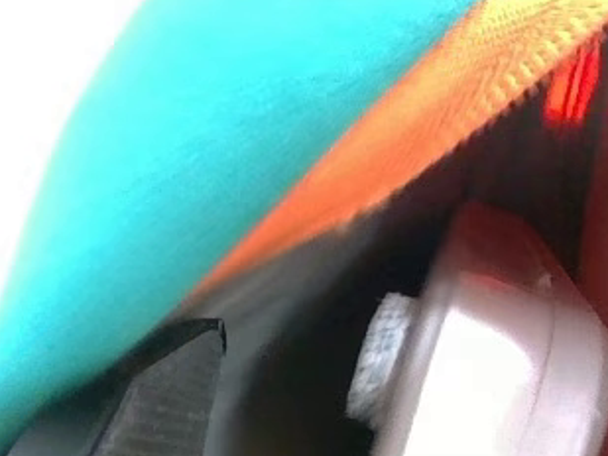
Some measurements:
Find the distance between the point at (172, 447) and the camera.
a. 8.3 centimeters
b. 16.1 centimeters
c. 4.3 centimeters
a
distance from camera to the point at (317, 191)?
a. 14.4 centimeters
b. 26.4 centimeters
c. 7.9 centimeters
c
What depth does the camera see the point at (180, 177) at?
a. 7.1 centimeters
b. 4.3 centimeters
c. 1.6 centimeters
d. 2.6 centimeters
a
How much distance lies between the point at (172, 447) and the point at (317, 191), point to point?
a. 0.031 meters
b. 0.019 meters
a
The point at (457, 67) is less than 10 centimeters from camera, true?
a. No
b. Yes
b
